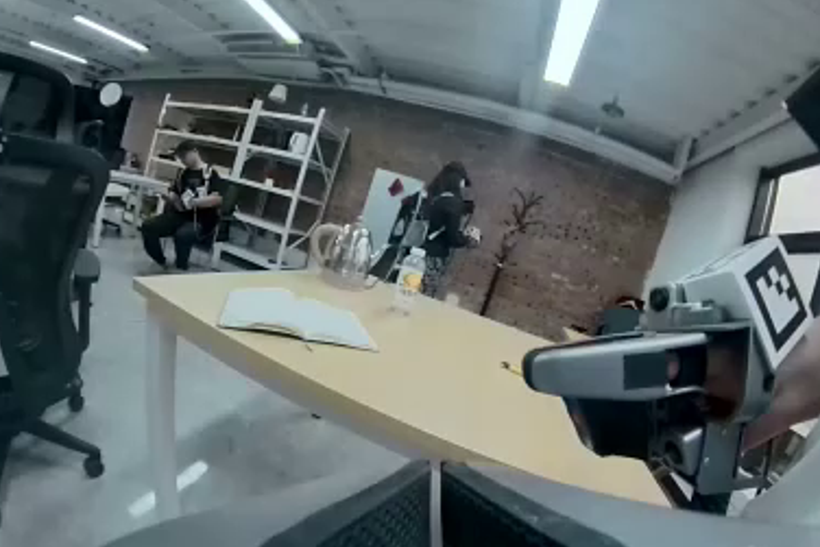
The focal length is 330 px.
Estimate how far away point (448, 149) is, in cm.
358.1
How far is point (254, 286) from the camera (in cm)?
73.6
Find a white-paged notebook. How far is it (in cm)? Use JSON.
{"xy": [269, 308], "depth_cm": 63.5}
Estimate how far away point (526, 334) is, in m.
1.24
